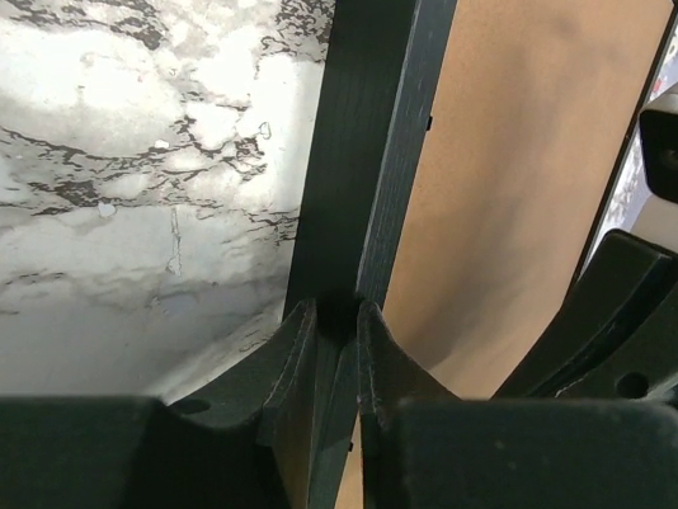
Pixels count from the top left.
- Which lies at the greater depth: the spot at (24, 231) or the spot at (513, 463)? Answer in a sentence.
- It would be the spot at (24, 231).
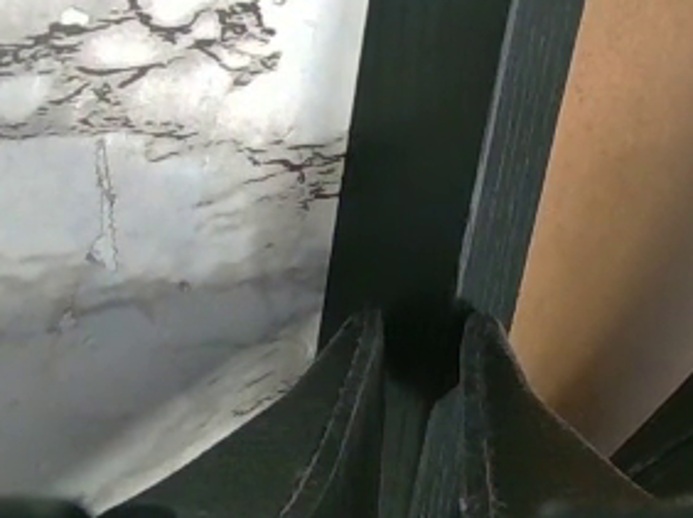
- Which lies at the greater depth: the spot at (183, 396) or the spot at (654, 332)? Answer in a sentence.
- It would be the spot at (654, 332).
